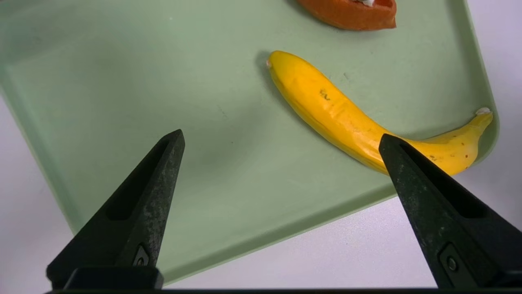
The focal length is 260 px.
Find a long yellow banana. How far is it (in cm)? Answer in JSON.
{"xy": [338, 114], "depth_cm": 19.4}
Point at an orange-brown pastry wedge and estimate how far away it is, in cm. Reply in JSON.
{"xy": [351, 14], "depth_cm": 19.3}
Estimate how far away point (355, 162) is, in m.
0.24
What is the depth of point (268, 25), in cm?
22.0
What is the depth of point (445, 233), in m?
0.08
